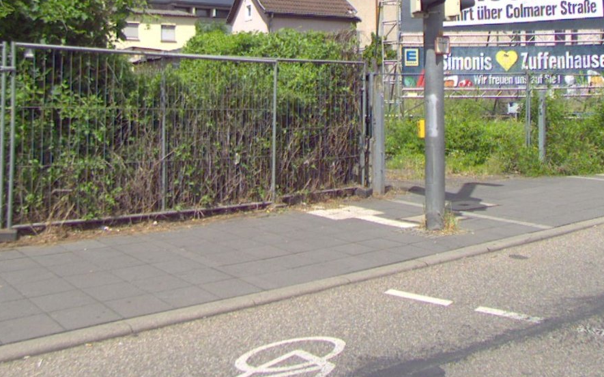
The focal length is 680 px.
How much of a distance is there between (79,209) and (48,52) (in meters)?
1.82

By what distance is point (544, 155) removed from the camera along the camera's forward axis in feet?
45.3

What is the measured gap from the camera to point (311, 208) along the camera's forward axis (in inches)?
352

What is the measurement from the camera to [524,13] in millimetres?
17265

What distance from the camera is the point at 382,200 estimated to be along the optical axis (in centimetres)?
972

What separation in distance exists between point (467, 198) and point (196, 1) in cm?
6055

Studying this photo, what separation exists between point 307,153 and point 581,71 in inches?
430

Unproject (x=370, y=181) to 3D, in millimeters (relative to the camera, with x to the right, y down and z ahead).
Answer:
(1038, -119, 10467)

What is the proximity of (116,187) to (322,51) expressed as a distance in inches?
147

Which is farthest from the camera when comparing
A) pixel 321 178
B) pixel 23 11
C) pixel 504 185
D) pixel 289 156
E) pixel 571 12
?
pixel 571 12

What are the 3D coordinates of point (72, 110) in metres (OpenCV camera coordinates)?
(-2.61, -0.84, 7.49)

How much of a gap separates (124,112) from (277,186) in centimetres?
228

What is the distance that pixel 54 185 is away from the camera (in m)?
7.51

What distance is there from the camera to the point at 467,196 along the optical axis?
33.7ft

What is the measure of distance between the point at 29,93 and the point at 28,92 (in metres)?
0.36

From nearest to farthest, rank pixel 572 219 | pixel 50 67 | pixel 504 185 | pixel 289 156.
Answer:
pixel 50 67, pixel 572 219, pixel 289 156, pixel 504 185

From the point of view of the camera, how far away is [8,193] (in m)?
6.89

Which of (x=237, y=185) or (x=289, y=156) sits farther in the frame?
(x=289, y=156)

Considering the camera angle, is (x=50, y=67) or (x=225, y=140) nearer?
(x=50, y=67)

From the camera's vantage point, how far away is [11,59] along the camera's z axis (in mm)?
7315

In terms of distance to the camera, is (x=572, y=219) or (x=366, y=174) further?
(x=366, y=174)

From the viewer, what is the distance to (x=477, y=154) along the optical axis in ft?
45.4

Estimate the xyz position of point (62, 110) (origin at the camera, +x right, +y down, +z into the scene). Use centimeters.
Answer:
(-260, -81, 714)
